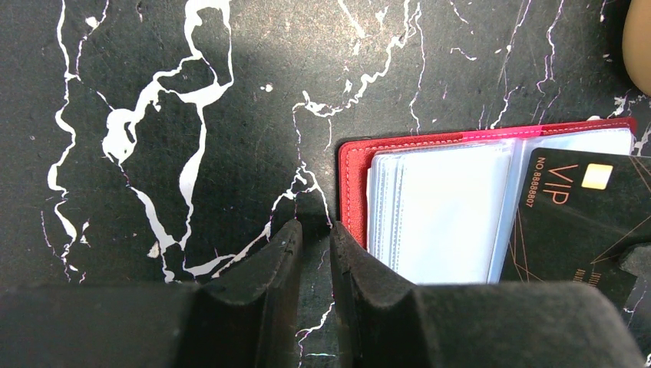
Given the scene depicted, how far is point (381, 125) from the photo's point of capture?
143mm

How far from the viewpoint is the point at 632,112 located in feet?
0.557

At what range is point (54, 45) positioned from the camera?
0.109m

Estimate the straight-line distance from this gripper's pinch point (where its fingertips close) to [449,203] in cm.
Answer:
6.3

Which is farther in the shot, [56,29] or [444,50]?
[444,50]

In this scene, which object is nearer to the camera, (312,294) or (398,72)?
(398,72)

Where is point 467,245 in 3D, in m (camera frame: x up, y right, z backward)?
(-0.029, 0.072, -0.162)

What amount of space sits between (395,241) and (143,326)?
13.2 cm

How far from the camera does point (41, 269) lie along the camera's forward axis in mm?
132

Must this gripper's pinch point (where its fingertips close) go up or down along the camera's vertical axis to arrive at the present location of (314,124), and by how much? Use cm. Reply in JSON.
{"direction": "up", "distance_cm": 4.3}

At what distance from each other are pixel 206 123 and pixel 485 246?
143 millimetres

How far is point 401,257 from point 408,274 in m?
0.011

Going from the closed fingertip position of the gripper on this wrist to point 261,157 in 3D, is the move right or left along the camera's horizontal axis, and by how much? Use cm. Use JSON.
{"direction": "left", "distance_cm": 2.1}

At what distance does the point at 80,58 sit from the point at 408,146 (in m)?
0.128

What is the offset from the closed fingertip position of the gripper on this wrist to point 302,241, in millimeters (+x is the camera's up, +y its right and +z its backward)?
(-7, -5, -4)

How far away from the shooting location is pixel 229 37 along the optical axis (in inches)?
4.69

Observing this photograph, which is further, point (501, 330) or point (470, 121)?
point (470, 121)

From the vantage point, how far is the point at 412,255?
15.7 cm

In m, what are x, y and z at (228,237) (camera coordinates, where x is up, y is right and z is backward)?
(-0.022, -0.040, -0.145)

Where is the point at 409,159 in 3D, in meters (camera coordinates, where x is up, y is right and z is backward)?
(0.012, 0.038, -0.142)

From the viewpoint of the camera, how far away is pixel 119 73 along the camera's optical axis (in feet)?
0.378

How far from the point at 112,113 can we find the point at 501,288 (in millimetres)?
132

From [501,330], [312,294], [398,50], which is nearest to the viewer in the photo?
[501,330]

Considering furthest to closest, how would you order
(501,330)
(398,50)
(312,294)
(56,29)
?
(312,294), (398,50), (56,29), (501,330)

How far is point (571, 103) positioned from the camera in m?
0.160

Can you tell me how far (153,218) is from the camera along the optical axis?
0.135m

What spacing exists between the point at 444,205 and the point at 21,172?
0.169 meters
